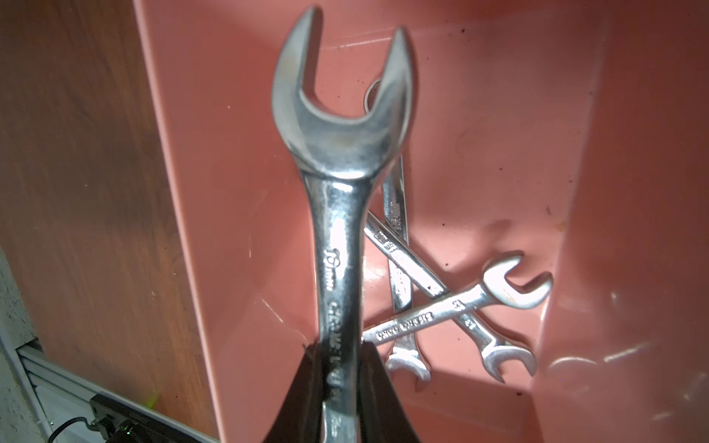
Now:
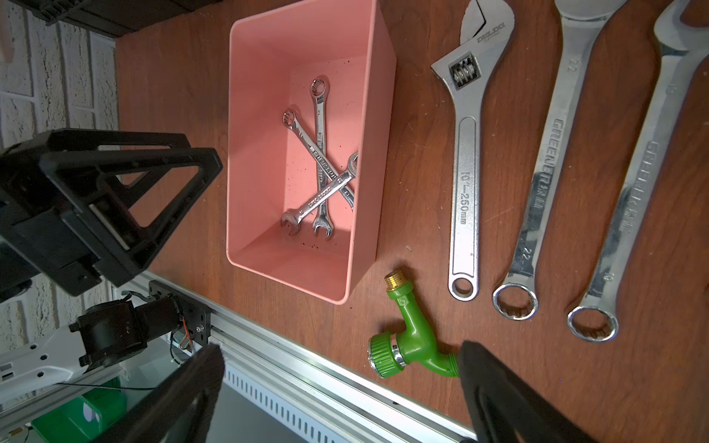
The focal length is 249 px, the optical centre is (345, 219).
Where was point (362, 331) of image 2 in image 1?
out of view
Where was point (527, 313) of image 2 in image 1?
out of view
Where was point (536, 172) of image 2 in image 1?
out of view
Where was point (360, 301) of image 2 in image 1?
out of view
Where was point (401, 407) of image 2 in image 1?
out of view
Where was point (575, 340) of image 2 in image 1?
out of view
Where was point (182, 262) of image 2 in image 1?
[137, 377]
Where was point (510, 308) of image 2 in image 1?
out of view
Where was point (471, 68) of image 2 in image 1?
out of view
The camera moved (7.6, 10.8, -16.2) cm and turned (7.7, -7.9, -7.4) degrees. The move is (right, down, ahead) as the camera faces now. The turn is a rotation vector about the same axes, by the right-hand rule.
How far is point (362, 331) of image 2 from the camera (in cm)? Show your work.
Match in image 1: out of view, so can't triangulate
Estimated depth ≈ 29.8 cm
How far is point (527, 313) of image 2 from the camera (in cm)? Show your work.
Match in image 1: out of view, so can't triangulate
Estimated depth ≈ 20.9 cm
